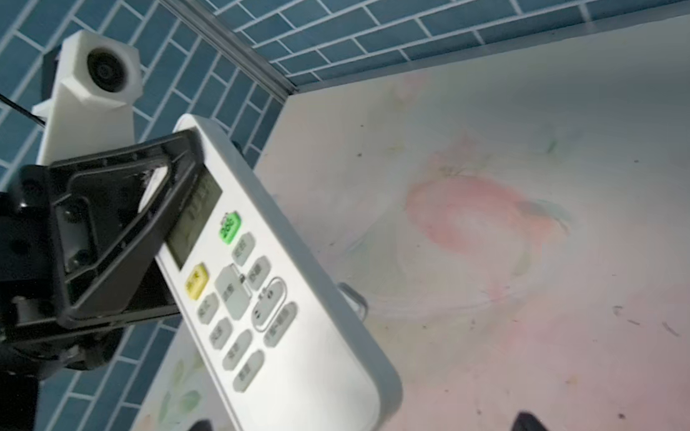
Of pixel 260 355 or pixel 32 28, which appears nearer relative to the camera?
pixel 260 355

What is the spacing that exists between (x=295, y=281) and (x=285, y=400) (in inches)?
1.30

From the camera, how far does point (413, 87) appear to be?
1.802 ft

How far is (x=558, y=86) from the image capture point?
396 millimetres

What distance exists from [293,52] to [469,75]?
0.36 m

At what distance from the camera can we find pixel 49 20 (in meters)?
0.61

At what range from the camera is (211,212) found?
159 millimetres

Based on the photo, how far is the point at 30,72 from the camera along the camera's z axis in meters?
0.60

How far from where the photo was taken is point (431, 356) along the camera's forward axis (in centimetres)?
37.3

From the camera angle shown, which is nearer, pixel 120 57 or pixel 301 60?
pixel 120 57

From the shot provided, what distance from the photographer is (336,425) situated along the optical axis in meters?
0.12

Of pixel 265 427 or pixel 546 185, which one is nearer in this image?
pixel 265 427

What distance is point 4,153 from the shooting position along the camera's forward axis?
1.930 ft

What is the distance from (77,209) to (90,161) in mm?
20

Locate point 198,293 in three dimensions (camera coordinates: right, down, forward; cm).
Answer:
(-5.4, 2.7, 15.9)

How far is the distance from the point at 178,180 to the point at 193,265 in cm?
3.1

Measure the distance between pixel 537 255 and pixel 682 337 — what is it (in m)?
0.11

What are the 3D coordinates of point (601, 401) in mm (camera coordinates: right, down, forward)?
(167, 113, 275)

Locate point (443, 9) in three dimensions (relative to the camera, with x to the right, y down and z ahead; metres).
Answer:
(0.120, -0.233, 0.499)

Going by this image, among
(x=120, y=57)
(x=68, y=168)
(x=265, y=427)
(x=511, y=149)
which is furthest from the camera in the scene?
(x=511, y=149)

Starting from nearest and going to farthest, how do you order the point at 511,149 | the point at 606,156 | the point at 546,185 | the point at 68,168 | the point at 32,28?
the point at 68,168 → the point at 606,156 → the point at 546,185 → the point at 511,149 → the point at 32,28

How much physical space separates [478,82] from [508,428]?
0.33 metres

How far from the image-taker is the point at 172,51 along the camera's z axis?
71.6 cm
